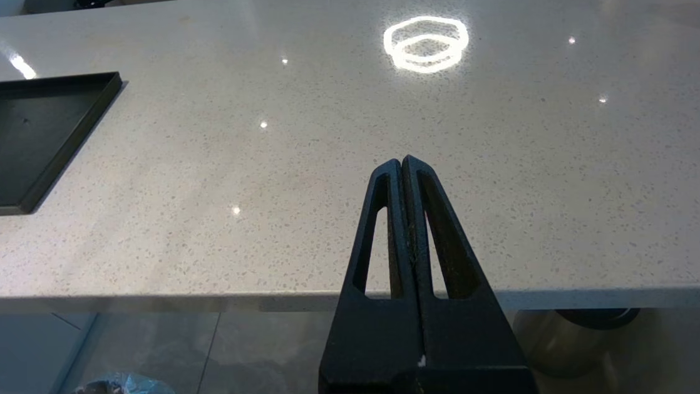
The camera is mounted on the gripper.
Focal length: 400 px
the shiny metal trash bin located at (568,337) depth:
83.5 cm
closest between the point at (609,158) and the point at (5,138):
The point at (609,158)
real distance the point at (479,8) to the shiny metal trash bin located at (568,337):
68.7 cm
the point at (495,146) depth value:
40.6 cm
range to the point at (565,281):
30.4 cm
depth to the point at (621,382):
94.3 cm
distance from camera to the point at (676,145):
36.9 cm
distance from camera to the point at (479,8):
58.7 cm
